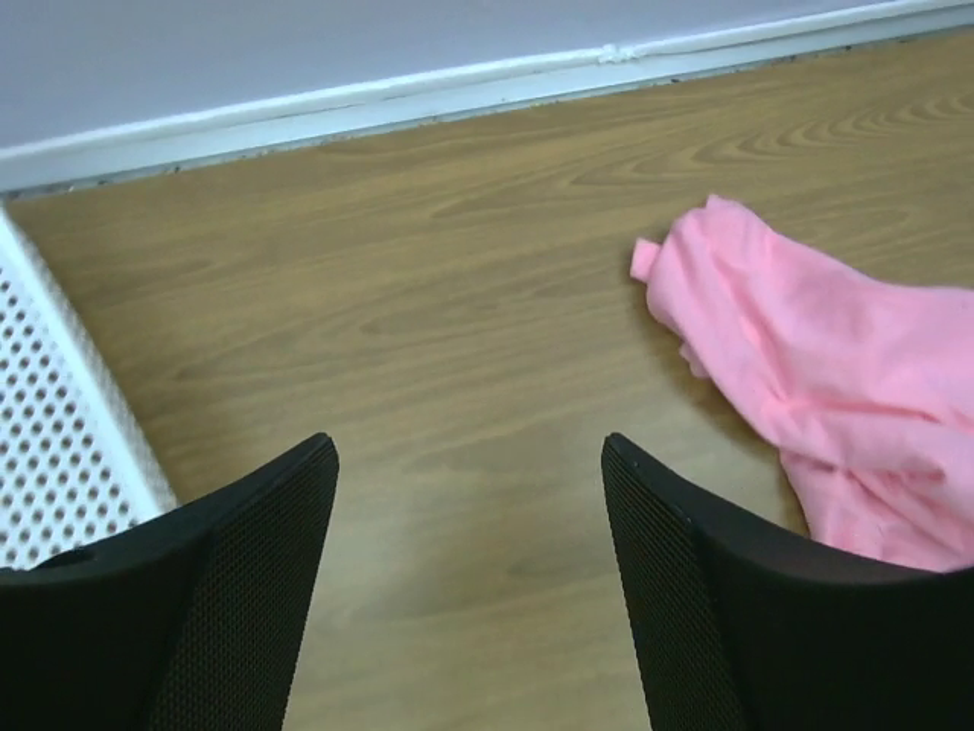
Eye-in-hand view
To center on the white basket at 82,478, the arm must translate left.
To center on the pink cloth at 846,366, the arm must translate right.
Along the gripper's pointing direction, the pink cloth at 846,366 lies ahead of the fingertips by 0.146 m.
